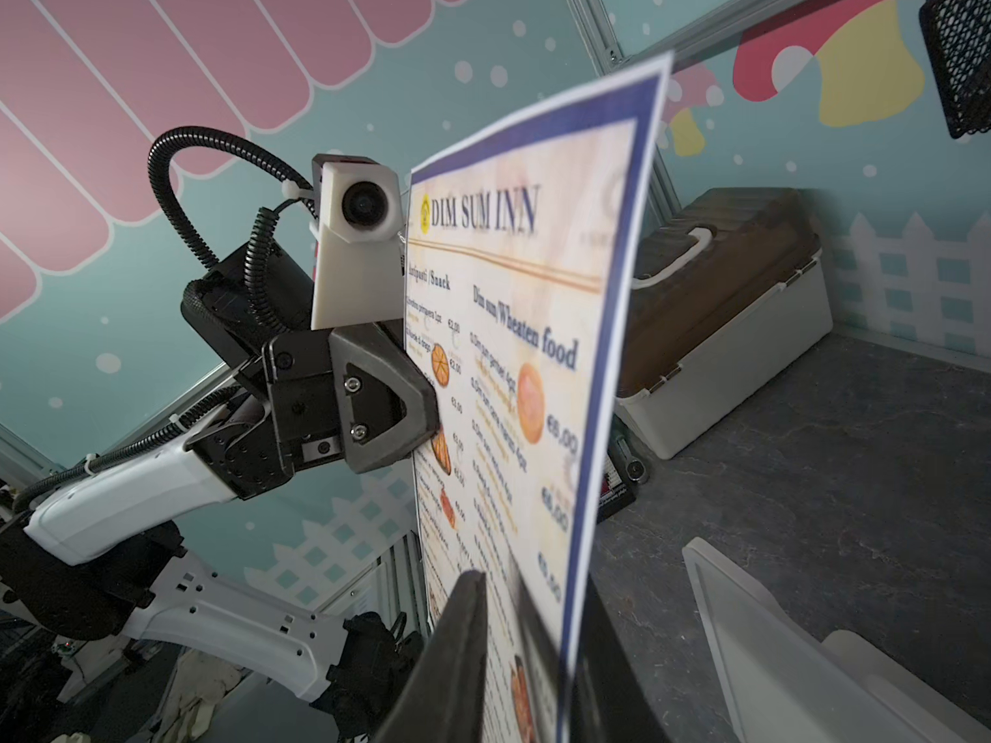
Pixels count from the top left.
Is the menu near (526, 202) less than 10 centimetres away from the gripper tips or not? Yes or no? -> Yes
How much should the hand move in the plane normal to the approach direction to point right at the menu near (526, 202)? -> 0.1 centimetres to the right, 7.6 centimetres up
